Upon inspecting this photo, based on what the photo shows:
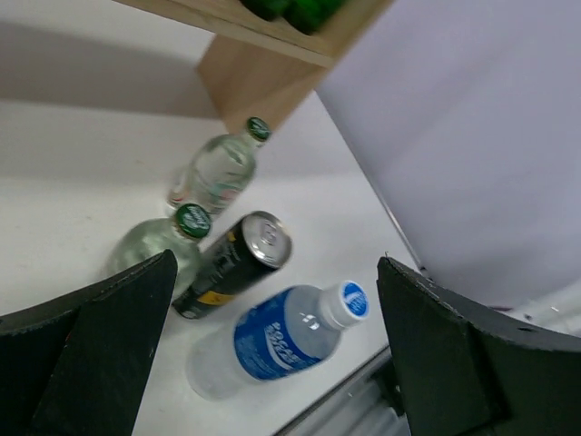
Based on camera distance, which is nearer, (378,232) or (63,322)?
(63,322)

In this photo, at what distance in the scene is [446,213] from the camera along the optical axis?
79.1cm

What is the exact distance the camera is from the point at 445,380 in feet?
0.279

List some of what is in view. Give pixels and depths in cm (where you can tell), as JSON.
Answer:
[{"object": "can", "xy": [234, 262], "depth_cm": 30.0}, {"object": "water bottle", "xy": [273, 341]}]

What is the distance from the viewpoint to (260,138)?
0.343m

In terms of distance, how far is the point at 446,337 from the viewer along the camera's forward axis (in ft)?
0.277

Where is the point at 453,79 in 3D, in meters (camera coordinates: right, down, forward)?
(0.347, -0.297, 0.744)

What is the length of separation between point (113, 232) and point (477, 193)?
69.3 cm

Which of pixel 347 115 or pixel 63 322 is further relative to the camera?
pixel 347 115

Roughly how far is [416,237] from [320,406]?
52.8 centimetres

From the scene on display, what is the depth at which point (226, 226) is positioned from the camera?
48.0cm

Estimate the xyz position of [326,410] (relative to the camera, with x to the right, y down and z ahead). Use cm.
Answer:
(4.5, 23.0, 42.9)

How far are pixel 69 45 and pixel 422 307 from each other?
0.551 m

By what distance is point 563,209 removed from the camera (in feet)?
2.134

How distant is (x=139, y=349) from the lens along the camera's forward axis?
115 millimetres

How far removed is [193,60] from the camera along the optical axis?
2.036 feet

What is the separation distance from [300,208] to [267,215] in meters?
0.282

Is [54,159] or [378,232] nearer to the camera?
[54,159]
